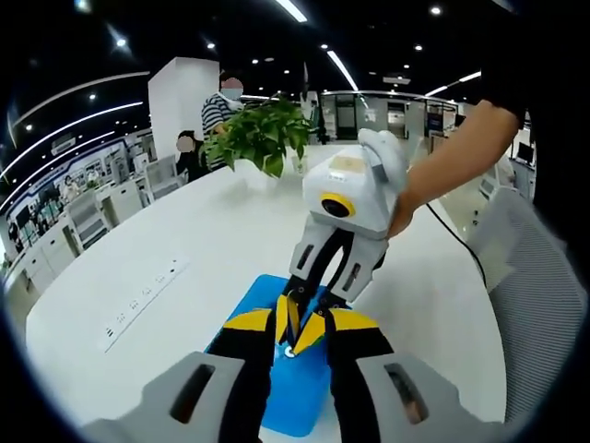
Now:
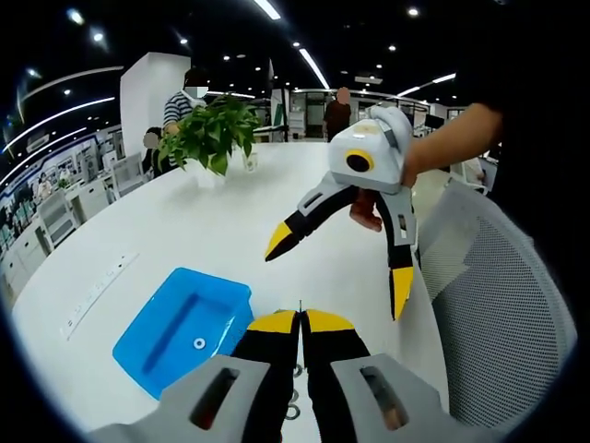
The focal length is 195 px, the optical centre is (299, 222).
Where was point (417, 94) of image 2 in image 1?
[444, 94]
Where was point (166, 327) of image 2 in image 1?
hidden
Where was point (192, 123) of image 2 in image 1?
[242, 124]
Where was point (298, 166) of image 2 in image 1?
hidden
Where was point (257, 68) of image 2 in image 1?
[286, 71]
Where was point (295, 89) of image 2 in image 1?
[324, 92]
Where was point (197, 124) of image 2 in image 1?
[249, 124]
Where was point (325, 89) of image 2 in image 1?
[354, 90]
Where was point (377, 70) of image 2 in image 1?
[405, 70]
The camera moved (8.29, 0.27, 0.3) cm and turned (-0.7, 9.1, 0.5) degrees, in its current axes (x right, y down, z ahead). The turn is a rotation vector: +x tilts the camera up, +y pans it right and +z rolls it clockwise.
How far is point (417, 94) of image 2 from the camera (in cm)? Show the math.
Same point in image 1: (444, 94)
Lens distortion: too large to triangulate
Depth by eye ≈ 432.6 cm
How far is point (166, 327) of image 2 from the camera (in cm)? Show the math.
Same point in image 1: hidden, so can't triangulate
Depth by eye ≈ 18.7 cm
